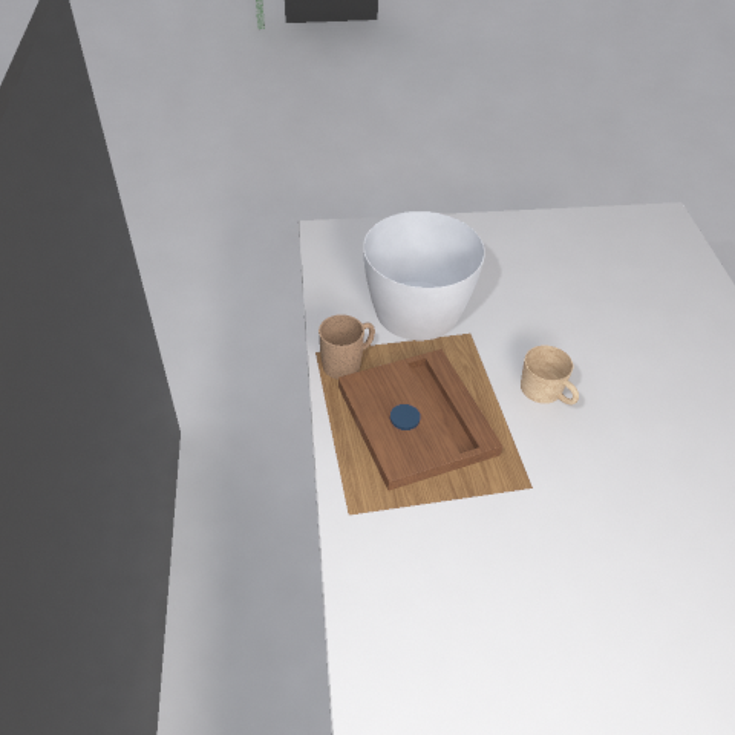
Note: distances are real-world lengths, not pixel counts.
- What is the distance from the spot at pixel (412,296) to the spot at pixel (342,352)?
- 14.4 cm.
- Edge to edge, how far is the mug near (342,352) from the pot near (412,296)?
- 3.9 cm.
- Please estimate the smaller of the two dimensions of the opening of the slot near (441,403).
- 3.3 cm.
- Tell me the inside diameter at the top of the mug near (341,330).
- 6.7 cm.
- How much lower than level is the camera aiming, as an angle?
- 48 deg.
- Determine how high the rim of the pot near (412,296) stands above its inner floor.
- 13.9 cm.
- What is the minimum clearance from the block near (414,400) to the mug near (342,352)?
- 0.9 cm.
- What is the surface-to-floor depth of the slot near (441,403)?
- 1.6 cm.
